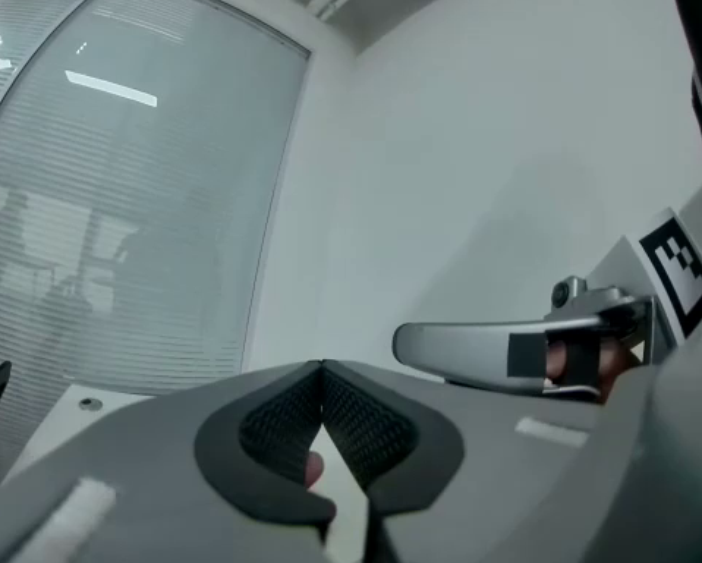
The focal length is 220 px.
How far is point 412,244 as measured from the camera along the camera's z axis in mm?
640

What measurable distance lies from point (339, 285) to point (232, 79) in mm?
886

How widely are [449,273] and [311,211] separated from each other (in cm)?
56.8

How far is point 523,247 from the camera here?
437 millimetres

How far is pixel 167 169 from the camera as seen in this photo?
46.8 cm

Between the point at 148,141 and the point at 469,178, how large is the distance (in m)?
0.930

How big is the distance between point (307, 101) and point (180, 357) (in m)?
1.108

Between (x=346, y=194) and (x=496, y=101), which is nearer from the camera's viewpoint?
(x=496, y=101)

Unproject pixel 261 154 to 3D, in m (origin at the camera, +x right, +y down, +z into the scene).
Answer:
(-0.319, -0.458, 0.678)

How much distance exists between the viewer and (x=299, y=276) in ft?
2.724

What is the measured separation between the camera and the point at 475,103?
50.9cm

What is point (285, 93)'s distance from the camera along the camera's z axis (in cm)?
70.1

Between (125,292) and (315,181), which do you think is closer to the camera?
(125,292)

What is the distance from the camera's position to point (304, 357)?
2.820 feet

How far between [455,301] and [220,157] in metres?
0.822

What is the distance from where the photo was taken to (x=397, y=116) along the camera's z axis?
718mm

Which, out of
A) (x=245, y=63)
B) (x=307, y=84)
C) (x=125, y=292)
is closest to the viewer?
(x=125, y=292)

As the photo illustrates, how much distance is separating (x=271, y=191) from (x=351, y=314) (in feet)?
1.733

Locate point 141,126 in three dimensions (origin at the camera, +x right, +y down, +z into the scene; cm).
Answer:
(-60.7, -44.2, 38.0)

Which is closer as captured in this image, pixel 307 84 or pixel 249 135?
pixel 249 135

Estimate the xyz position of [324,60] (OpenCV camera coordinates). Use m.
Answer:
(-0.106, -1.126, 0.805)

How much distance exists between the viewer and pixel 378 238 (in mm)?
728

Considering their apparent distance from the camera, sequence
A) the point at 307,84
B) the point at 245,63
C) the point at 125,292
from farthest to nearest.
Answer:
the point at 307,84 → the point at 245,63 → the point at 125,292
